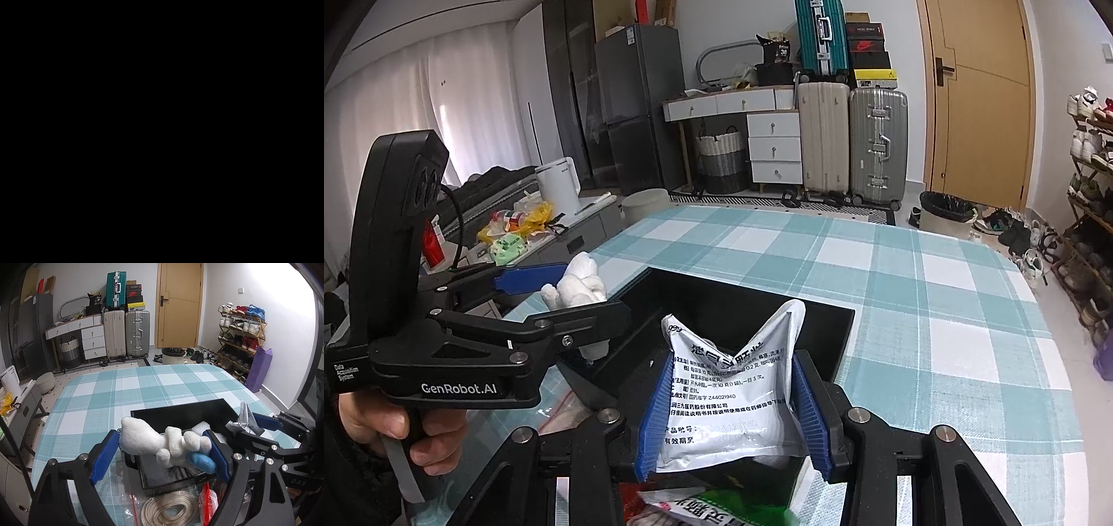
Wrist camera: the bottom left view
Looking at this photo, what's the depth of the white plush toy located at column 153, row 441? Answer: Depth: 9.9 cm.
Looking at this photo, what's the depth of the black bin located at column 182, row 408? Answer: Depth: 20.6 cm.
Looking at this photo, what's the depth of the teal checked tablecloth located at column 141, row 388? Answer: Depth: 37.0 cm.
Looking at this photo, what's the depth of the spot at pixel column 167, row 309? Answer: Depth: 185.0 cm.
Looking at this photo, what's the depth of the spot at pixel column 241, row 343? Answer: Depth: 121.3 cm.
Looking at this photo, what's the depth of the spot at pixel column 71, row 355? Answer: Depth: 141.5 cm.
